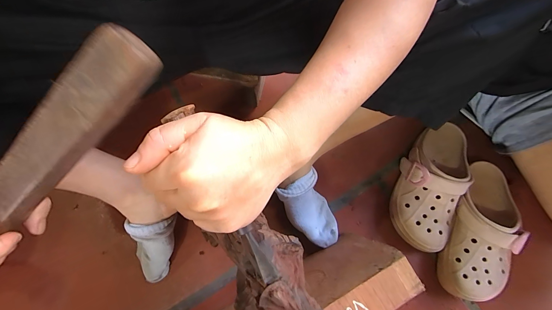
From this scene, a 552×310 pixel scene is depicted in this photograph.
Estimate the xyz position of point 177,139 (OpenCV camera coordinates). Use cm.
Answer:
(-6.5, -1.1, 17.6)

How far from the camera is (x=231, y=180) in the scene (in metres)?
0.177

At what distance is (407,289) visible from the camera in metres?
0.277

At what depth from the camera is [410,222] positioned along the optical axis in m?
0.464

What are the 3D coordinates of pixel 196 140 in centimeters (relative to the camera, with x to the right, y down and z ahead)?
(-5.2, -1.0, 17.2)

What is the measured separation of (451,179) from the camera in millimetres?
438

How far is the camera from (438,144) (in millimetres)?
539

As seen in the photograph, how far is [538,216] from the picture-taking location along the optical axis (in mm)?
492

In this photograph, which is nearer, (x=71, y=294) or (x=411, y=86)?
(x=411, y=86)

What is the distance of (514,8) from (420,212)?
1.059ft

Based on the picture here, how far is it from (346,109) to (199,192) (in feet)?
0.441

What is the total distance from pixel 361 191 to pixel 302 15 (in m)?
0.348

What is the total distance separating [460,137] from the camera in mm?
513

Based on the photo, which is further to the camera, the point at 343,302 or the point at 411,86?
the point at 411,86

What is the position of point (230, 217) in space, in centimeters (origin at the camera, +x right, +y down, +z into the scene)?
(-3.2, 4.4, 18.6)

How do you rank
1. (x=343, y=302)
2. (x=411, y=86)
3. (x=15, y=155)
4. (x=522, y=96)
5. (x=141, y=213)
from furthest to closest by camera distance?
(x=522, y=96)
(x=141, y=213)
(x=411, y=86)
(x=343, y=302)
(x=15, y=155)

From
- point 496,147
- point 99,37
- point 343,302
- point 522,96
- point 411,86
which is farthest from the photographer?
point 496,147

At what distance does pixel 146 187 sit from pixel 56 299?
50.8 cm

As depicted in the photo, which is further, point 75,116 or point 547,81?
point 547,81

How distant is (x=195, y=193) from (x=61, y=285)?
0.533 meters

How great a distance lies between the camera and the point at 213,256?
504mm

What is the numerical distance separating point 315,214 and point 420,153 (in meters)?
0.224

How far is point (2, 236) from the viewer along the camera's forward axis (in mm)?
215
